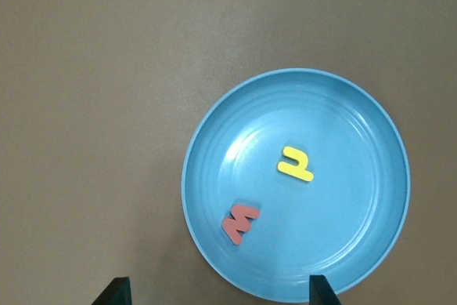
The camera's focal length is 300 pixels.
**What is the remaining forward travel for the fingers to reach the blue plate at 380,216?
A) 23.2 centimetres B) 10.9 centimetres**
B

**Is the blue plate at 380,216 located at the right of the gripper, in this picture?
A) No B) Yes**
B

